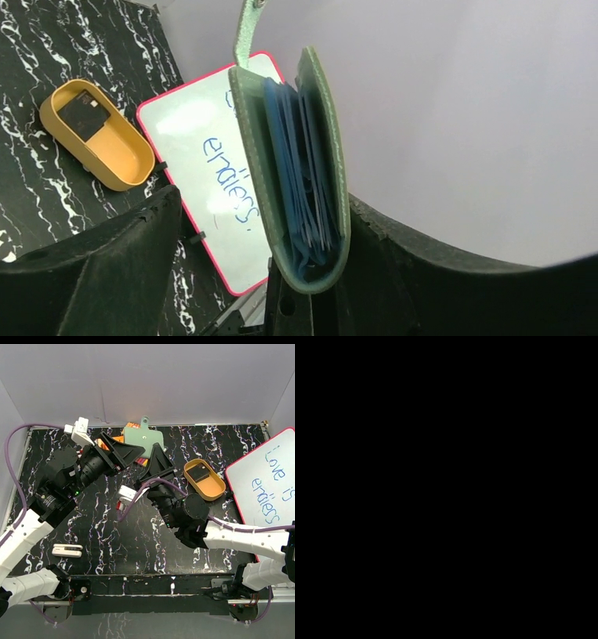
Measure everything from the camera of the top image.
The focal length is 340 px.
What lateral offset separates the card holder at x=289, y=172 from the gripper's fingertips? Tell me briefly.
Maybe 1.2 cm to the right.
